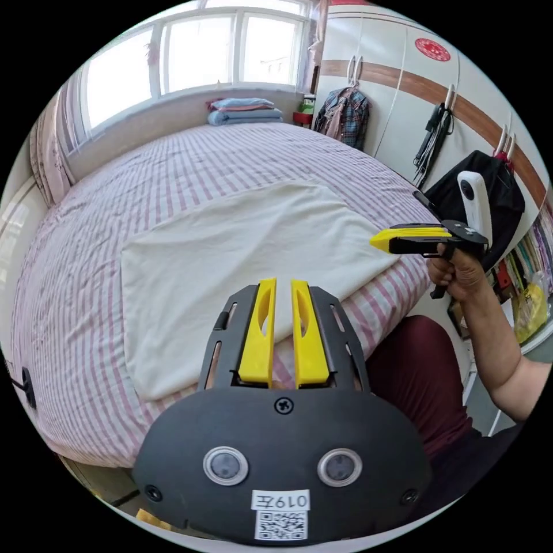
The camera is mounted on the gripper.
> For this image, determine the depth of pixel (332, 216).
Looks like 52.6 cm.
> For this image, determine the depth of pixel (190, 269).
Looks like 37.7 cm.
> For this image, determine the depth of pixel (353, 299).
Looks like 36.9 cm.
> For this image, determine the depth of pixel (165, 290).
Looks like 34.3 cm.
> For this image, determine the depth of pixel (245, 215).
Looks like 48.6 cm.
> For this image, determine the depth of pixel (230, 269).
Looks like 38.7 cm.
